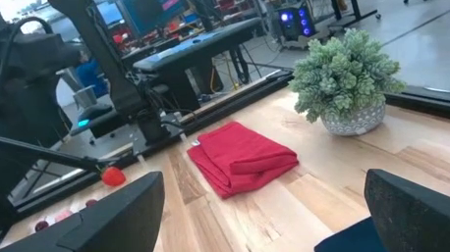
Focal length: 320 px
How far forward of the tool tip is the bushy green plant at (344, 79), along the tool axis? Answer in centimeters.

30.1

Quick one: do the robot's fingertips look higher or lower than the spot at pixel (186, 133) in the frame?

lower

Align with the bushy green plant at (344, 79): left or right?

right

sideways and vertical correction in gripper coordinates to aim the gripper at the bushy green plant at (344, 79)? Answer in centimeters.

12.7 right, 3.0 down

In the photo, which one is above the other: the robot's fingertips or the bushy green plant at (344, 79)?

the bushy green plant at (344, 79)

